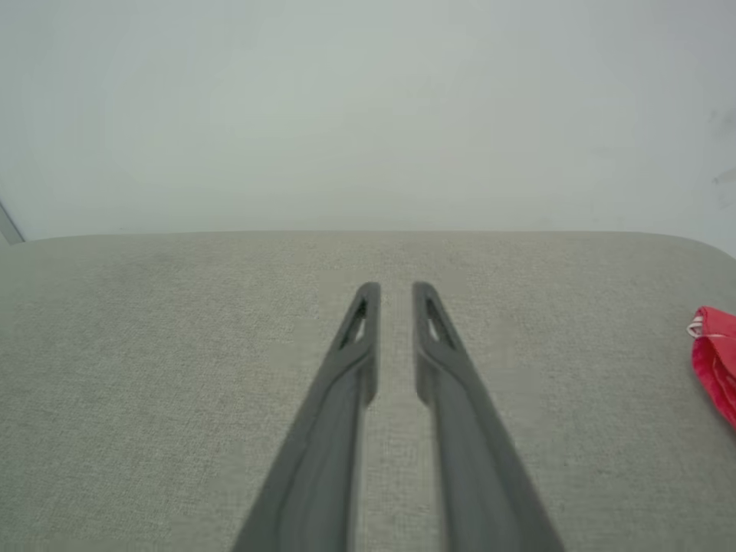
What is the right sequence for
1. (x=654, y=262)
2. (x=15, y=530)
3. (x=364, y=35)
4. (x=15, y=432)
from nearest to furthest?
(x=15, y=530)
(x=15, y=432)
(x=654, y=262)
(x=364, y=35)

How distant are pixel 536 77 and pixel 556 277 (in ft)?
1.066

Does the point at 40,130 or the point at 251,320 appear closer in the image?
the point at 251,320

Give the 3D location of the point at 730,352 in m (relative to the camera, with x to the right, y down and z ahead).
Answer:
(0.254, 0.054, 0.241)

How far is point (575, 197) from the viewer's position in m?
0.605

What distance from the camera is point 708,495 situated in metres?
0.200

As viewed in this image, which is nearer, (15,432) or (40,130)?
(15,432)

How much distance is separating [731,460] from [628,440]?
62mm

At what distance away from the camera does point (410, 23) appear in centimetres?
51.7

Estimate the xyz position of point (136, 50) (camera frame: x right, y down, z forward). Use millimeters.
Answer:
(-373, -362, 608)

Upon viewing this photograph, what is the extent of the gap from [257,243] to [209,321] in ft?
0.575

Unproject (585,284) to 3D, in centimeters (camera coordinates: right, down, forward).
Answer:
(22.2, 0.9, 37.0)

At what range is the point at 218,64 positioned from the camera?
1.951 feet

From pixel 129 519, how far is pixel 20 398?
0.168 meters

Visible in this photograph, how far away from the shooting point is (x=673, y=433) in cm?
23.2

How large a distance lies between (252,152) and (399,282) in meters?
0.420

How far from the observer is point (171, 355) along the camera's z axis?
0.333 m

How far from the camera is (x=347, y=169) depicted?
64.9 cm

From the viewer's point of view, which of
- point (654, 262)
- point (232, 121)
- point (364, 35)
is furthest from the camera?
point (232, 121)

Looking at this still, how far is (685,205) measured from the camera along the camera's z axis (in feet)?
1.896

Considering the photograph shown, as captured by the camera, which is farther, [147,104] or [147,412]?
[147,104]

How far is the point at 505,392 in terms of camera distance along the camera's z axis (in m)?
0.268

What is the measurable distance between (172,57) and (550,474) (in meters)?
0.738
